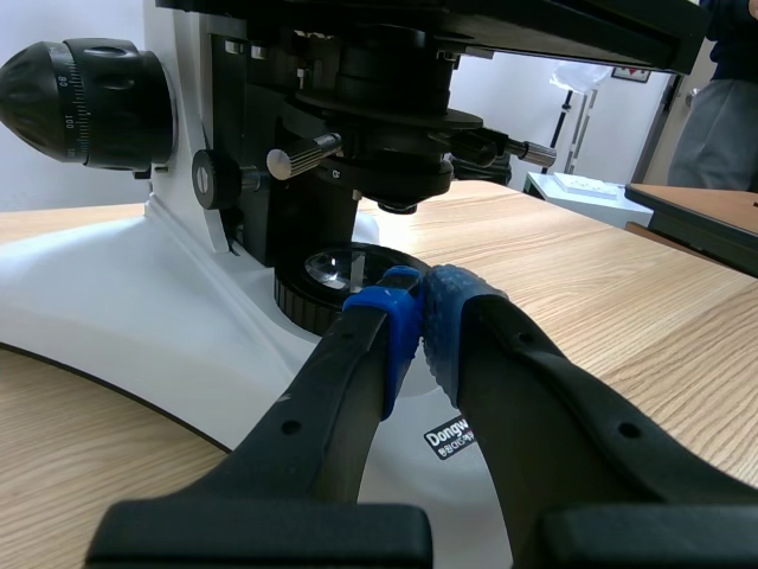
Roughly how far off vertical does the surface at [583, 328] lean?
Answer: 90 deg
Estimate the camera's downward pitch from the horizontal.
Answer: 26 deg
